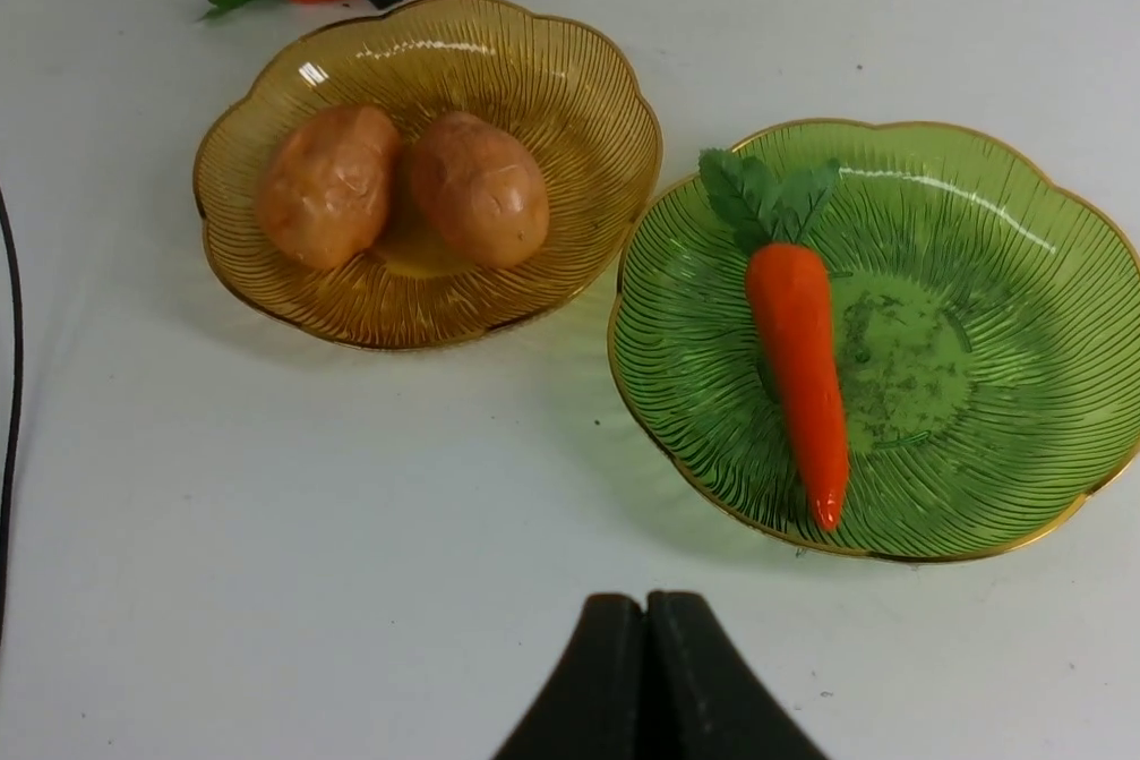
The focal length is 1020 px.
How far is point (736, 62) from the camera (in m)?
0.629
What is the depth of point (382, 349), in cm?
50.1
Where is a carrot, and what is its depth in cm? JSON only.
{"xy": [765, 206], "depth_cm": 52.4}
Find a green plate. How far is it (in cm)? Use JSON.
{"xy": [997, 359], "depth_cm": 50.6}
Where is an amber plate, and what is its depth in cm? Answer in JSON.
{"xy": [479, 57], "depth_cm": 61.1}
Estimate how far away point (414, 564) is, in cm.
47.7
